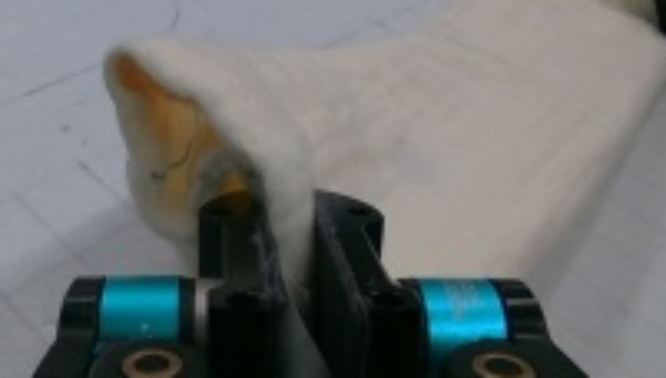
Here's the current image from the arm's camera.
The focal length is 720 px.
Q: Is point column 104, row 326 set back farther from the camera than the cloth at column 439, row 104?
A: nope
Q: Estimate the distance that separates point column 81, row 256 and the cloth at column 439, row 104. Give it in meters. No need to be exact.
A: 0.12 m
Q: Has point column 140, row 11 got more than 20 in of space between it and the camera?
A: nope
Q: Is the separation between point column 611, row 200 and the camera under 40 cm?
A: yep
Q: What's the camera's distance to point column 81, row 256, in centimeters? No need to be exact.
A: 16 cm
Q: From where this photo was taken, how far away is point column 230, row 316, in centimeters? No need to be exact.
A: 8 cm
